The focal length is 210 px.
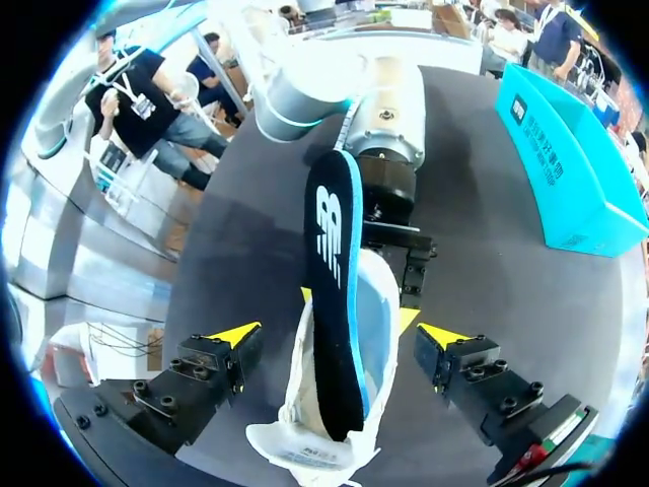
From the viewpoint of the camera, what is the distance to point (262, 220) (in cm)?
32.0

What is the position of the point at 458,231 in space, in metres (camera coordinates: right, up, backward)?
(0.159, 0.024, -0.253)

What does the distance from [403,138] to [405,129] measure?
0.012 meters

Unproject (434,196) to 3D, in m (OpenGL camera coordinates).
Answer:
(0.136, 0.076, -0.277)

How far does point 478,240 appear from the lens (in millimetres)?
242

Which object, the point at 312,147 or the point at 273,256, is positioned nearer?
the point at 273,256

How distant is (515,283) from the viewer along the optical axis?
8.29 inches

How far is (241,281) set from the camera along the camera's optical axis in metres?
0.290

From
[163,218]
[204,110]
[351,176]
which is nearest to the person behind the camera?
[351,176]

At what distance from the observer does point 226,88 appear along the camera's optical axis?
3.075 ft

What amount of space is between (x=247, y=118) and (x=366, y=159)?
19.95 inches

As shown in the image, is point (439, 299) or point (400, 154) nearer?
point (400, 154)

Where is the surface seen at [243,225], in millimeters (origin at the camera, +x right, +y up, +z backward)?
(-156, 39, -325)

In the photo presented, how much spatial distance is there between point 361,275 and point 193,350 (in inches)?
4.40

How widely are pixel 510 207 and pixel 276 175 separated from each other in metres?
0.394

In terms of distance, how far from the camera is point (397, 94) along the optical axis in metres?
0.197

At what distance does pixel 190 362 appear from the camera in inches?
2.40

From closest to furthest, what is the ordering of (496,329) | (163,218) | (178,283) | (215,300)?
(496,329)
(215,300)
(178,283)
(163,218)

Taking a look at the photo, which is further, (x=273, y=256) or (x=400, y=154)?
(x=273, y=256)

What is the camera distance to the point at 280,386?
0.747ft

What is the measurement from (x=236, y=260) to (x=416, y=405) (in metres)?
0.321

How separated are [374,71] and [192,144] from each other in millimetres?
1187

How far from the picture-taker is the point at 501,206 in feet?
0.819
